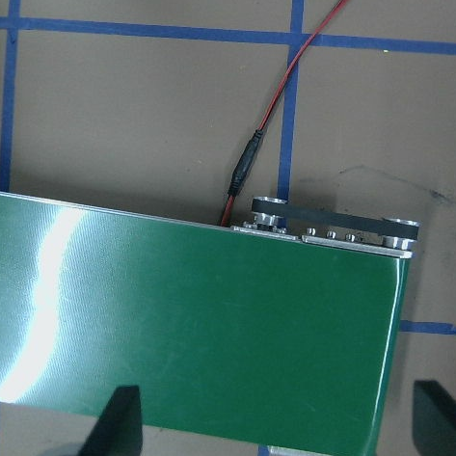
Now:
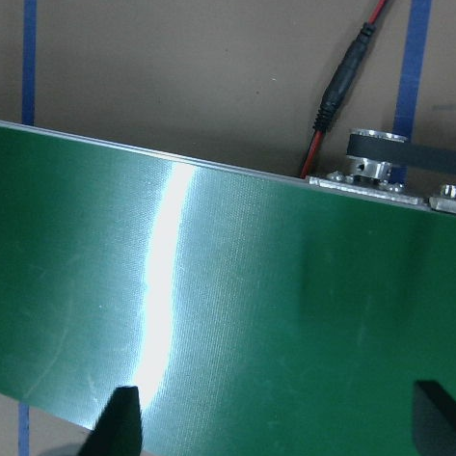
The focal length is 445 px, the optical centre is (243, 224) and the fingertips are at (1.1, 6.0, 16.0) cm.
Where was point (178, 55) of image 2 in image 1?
[130, 143]
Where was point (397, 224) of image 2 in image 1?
[278, 252]
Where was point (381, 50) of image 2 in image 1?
[266, 146]
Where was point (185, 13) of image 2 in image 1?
[134, 116]
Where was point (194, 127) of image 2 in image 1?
[143, 192]
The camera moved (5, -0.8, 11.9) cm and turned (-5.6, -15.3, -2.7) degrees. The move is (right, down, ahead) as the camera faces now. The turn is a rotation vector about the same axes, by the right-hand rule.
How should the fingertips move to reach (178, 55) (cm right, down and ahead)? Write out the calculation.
Same point in image 1: (130, 143)
Lens distortion: small
Without the rotation = (130, 143) rotated by (5.6, 15.3, 2.7) degrees = (255, 98)
Parallax in x = 255 − 178 = 77 px
Pixels from centre = 255 − 243 = 12 px
Depth = (focal length × move right − pixels from centre × move ahead) ÷ parallax = (445 × 5 − 12 × 11.9) ÷ 77 = (2225 − 142.8) ÷ 77 = 2082.2 ÷ 77 = 27.0 cm
Right of the camera = (x − centre x) × depth ÷ focal length = (178 − 243) × 27.0 ÷ 445 = -3.9 cm
Down from the camera = (y − centre y) × depth ÷ focal length = (55 − 224) × 27.0 ÷ 445 = -10.3 cm
From the fingertips = (right, down, depth) − fingertips = (-3.9, -10.3, 27.0) − (1.1, 6.0, 16.0) = (-5.0, -16.3, 11.0) cm
Would closing now pinch that exact spot? no
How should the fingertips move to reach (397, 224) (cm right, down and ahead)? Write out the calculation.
Same point in image 1: (278, 252)
Lens distortion: small, but the parallax is too slight for a reliable depth
Estimated depth ≈ 18.1 cm
Right of the camera = (x − centre x) × depth ÷ focal length = (397 − 243) × 18.1 ÷ 445 = 6.3 cm
Down from the camera = (y − centre y) × depth ÷ focal length = (224 − 224) × 18.1 ÷ 445 = 0.0 cm
From the fingertips = (right, down, depth) − fingertips = (6.3, 0.0, 18.1) − (1.1, 6.0, 16.0) = (5.2, -6.0, 2.1) cm
Would closing now pinch that exact spot? no
